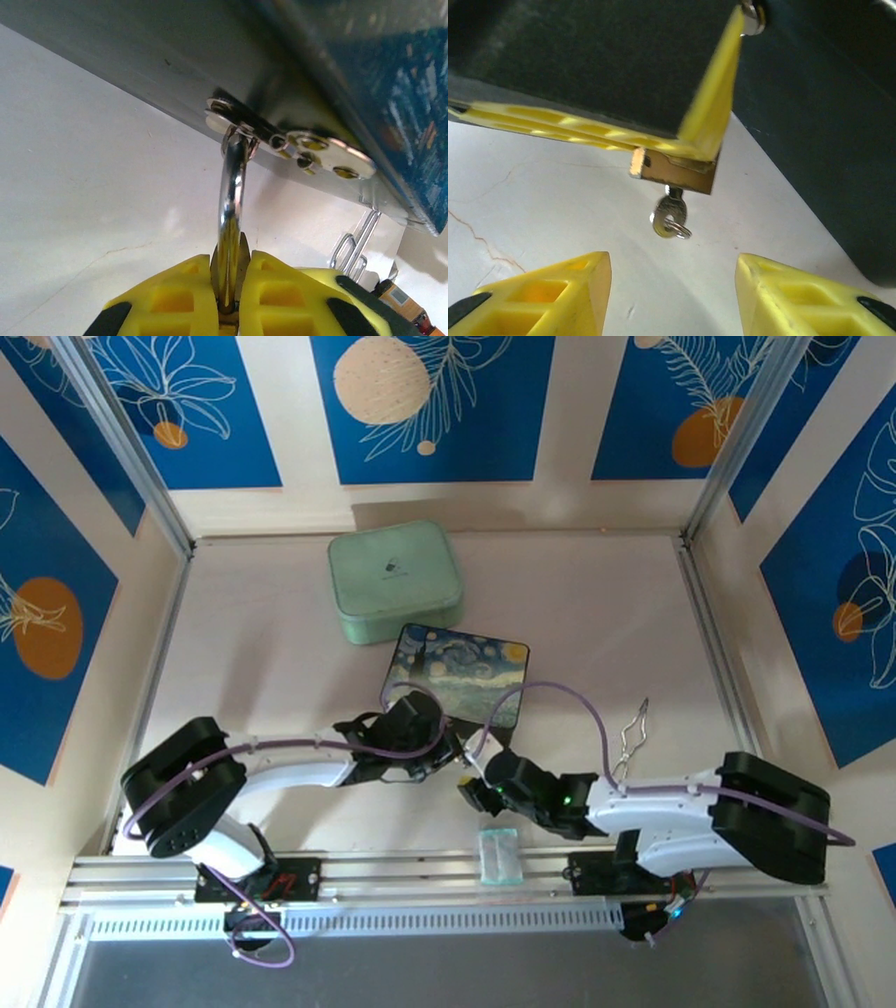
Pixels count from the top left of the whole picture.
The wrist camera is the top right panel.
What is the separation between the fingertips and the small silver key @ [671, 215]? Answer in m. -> approx 0.019 m
